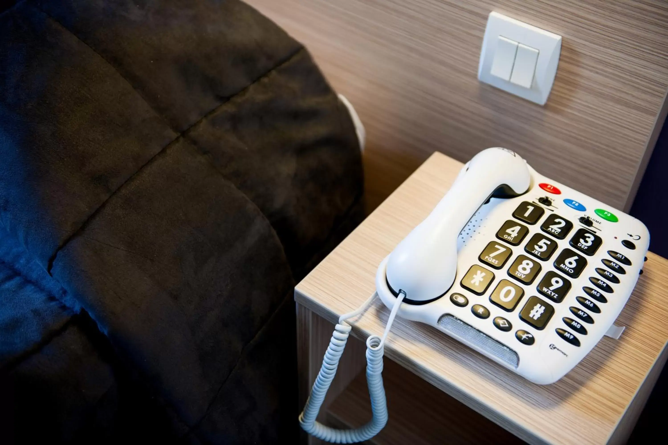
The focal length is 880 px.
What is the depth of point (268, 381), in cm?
101.1
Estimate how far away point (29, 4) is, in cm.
93.9
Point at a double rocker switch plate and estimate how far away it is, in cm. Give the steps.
Pixel: (519, 58)
Edges: (487, 22), (550, 89)
Span in the image = sqrt((550 - 487)^2 + (89 - 22)^2) = 92 px
Actual span: about 10.4 cm
Depth = focal length * actual span / span in the image = 880 * 10.4 / 92 = 99.5 cm
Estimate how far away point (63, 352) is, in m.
0.848
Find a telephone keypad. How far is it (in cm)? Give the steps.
Pixel: (548, 279)
Edges: (461, 281), (629, 263)
Span in the image = sqrt((629 - 461)^2 + (281 - 263)^2) = 169 px
Actual span: about 16.6 cm
Depth = focal length * actual span / span in the image = 880 * 16.6 / 169 = 86.4 cm
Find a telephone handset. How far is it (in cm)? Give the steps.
Pixel: (448, 220)
Edges: (396, 293), (511, 152)
Span in the image = sqrt((511 - 396)^2 + (293 - 152)^2) = 182 px
Actual span: about 17.8 cm
Depth = focal length * actual span / span in the image = 880 * 17.8 / 182 = 86.1 cm
